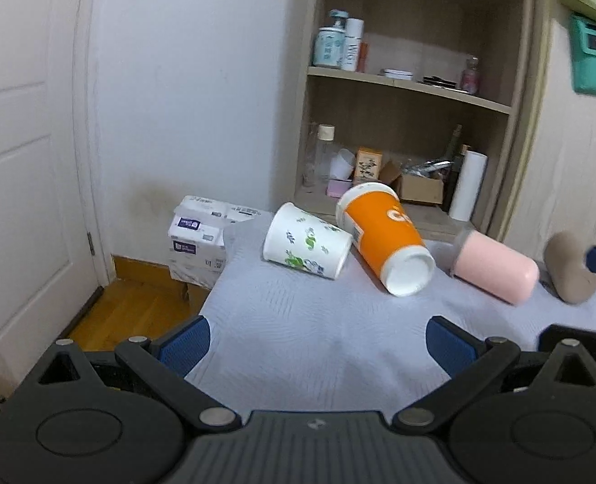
Input: So is the white-clothed table seen at <310, 323> further from the camera than 18 cm, would you say?
Output: Yes.
Input: Of the spot at <366, 191> and the spot at <474, 74>, which has the smaller depth?
Output: spot at <366, 191>
Input: Figure out the depth difference between the spot at <135, 278> and the closer spot at <130, 28>
Use cm.
Output: 48.2
Input: How far away from the viewer does the spot at <58, 158> sit, in cm?
Output: 95.7
Input: Taking 40 cm as the threshold, is the spot at <452, 16> beyond it from the camera?
Output: Yes.
